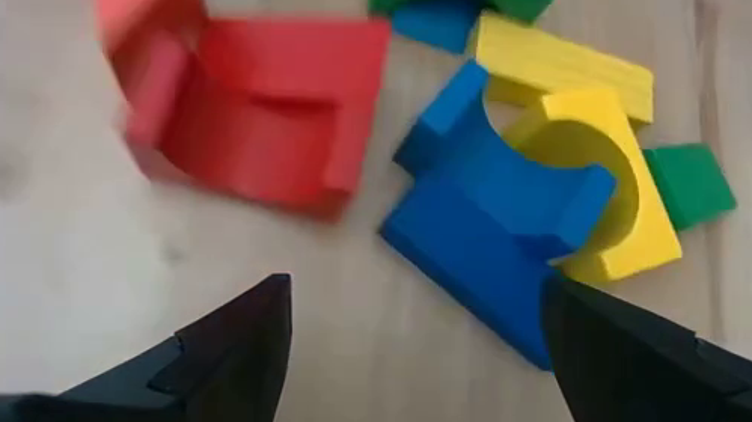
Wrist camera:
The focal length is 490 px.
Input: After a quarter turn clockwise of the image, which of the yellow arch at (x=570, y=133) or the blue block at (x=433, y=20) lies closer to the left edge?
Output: The yellow arch
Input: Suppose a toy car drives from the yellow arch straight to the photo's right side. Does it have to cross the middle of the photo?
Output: No
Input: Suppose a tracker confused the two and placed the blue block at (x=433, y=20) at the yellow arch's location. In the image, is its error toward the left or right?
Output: Right
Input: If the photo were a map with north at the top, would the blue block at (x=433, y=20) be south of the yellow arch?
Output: No
